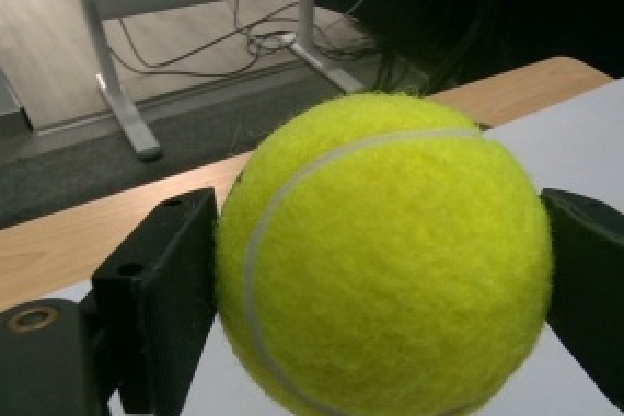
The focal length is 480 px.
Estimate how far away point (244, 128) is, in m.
1.66
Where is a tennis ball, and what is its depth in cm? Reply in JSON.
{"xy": [382, 263], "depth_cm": 7.9}
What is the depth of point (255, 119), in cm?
170.3
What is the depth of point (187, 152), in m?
1.54
